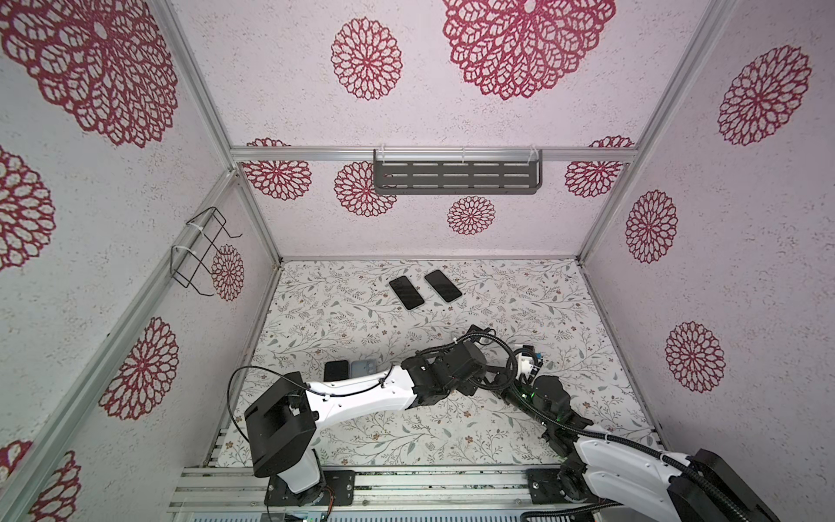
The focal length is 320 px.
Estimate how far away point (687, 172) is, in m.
0.812
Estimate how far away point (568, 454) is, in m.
0.642
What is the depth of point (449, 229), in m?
1.190
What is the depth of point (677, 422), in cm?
84.5
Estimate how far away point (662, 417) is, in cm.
90.4
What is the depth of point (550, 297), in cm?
112.4
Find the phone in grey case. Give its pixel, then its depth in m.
(409, 296), 1.119 m
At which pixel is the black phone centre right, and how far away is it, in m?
(442, 285), 1.146 m
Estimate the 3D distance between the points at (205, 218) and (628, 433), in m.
1.217
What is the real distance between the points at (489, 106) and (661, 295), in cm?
70.0
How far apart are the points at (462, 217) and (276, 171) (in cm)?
62.6
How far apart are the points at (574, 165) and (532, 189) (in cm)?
17.6
